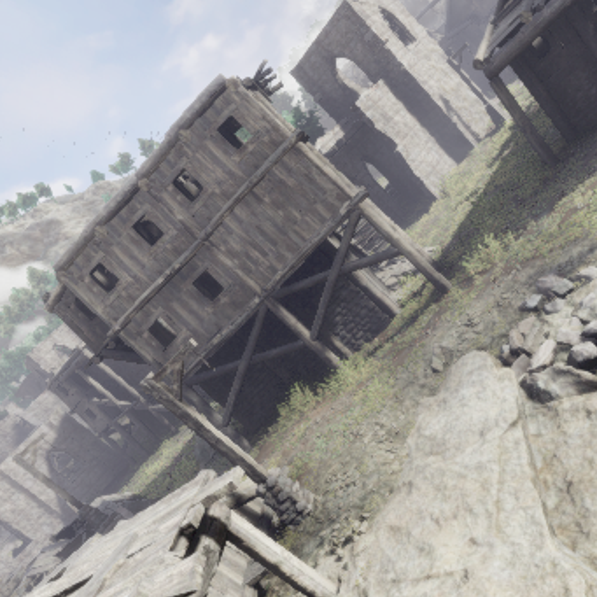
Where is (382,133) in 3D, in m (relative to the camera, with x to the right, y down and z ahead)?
(4.81, -9.08, 31.25)

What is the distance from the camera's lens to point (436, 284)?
19.2m

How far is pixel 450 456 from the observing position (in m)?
10.6

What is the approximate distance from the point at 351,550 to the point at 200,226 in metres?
12.7

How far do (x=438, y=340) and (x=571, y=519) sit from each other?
8.82 metres

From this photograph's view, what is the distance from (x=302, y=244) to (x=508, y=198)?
27.4ft

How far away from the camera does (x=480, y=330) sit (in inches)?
576

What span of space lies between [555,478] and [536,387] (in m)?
2.45

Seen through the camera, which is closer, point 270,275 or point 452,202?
point 270,275

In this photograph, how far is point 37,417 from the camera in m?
71.9

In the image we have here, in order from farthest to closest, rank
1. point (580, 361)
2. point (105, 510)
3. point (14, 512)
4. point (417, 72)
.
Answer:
point (14, 512) → point (417, 72) → point (105, 510) → point (580, 361)

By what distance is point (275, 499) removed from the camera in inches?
505

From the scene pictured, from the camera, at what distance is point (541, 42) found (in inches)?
841

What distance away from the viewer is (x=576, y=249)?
13.6 m

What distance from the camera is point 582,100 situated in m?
19.9

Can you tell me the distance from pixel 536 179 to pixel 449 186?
1146cm

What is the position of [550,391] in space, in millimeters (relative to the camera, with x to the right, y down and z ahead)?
(5072, 1866, 10675)

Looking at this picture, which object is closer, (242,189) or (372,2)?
(242,189)

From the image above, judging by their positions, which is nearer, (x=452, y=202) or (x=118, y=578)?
(x=118, y=578)

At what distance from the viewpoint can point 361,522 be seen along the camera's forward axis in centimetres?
1081

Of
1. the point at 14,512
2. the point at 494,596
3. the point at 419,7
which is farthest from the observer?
the point at 419,7

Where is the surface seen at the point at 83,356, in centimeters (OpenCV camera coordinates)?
(-1536, 430, 4236)

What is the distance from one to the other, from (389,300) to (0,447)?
223 ft
